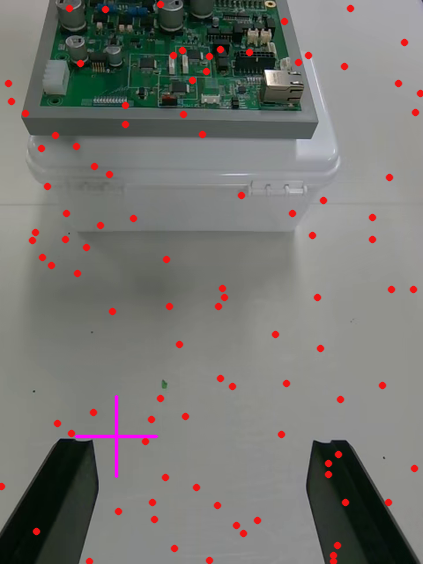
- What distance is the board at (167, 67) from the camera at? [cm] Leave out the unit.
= 24.2
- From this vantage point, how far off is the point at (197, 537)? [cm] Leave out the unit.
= 26.2
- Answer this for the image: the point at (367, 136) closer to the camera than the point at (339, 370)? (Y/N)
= N
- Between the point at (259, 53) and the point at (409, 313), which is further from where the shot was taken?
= point at (409, 313)
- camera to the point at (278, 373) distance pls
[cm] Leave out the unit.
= 31.9
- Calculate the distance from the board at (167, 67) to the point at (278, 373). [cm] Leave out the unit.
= 26.4
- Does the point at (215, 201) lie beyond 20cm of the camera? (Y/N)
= Y
